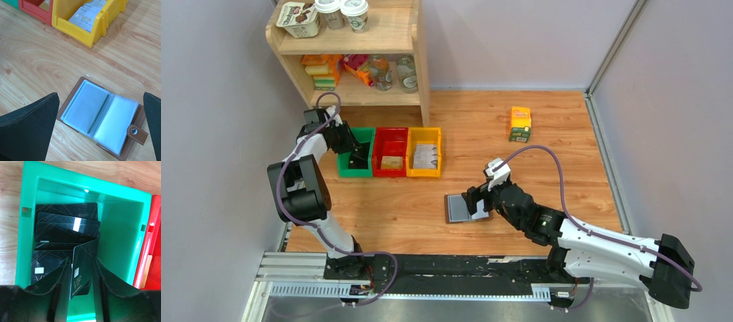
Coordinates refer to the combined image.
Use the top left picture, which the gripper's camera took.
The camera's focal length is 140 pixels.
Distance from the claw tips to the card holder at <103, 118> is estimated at 0.140 meters.
